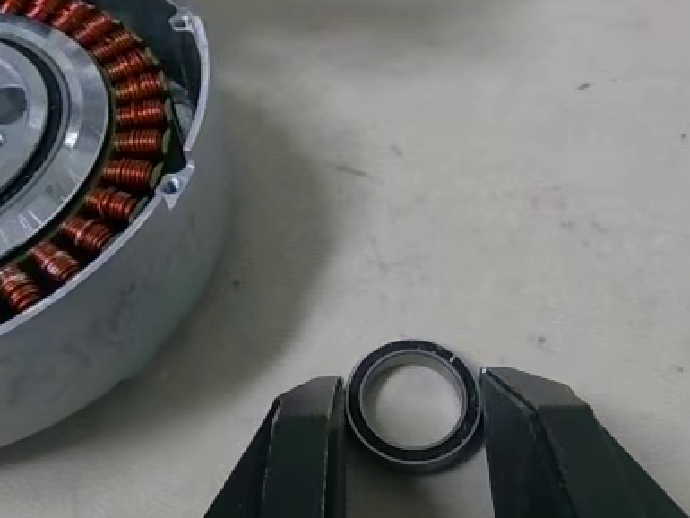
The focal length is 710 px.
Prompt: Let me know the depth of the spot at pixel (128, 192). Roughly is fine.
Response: 106 millimetres

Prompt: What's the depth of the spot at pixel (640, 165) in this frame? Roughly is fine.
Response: 129 millimetres

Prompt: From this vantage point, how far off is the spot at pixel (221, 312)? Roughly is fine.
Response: 116 millimetres

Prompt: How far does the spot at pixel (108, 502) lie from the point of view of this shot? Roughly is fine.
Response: 98 millimetres

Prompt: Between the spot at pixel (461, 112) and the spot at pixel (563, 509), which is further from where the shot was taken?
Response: The spot at pixel (461, 112)

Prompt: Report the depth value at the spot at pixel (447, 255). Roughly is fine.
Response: 121 millimetres

